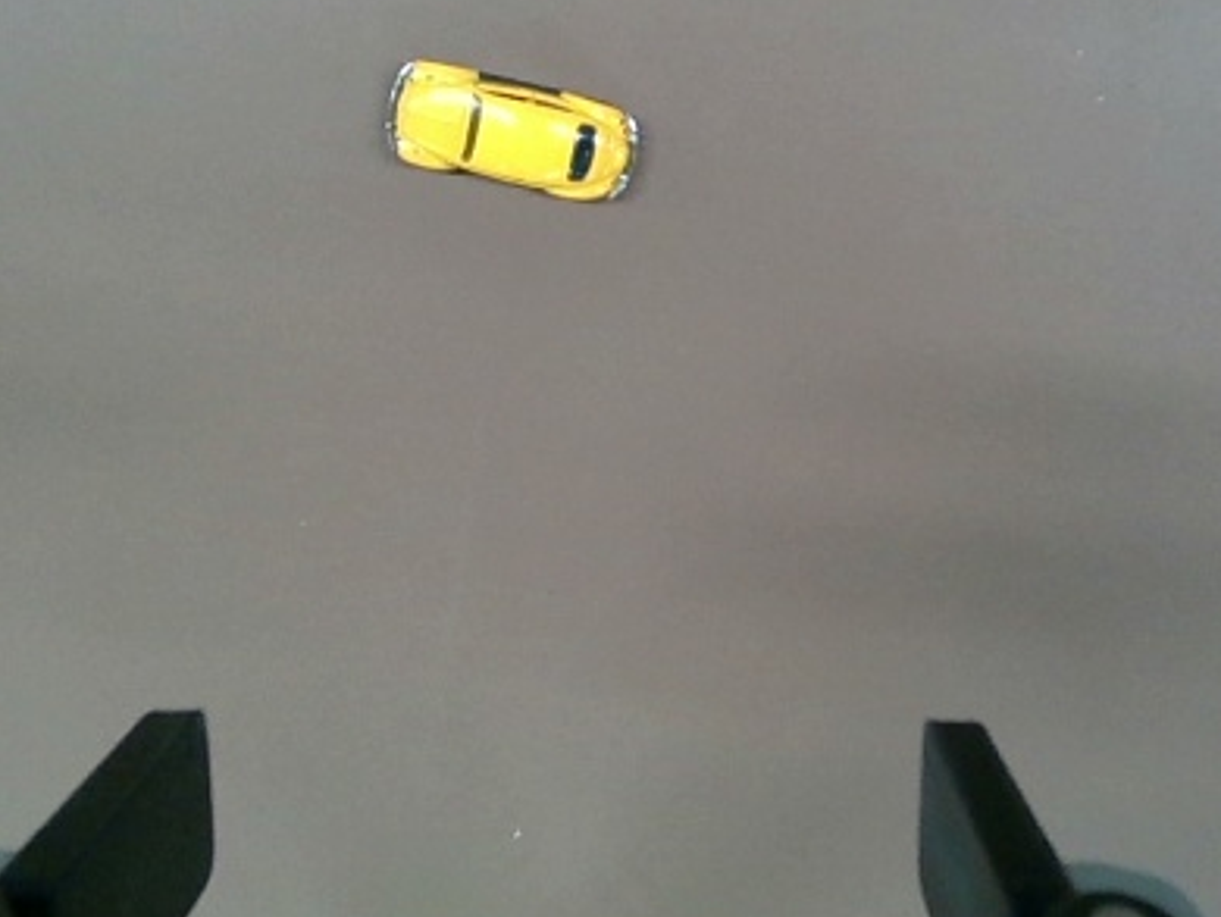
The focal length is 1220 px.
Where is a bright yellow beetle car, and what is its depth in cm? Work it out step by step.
Pixel: (493, 126)
Opposite edges: (388, 105), (632, 159)
Size in the image = sqrt((632 - 388)^2 + (159 - 105)^2) = 250 px
True size: about 11.2 cm
Depth = focal length * true size / size in the image = 1220 * 11.2 / 250 = 54.7 cm
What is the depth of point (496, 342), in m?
0.585
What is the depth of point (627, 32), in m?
0.558
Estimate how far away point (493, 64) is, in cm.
56.0
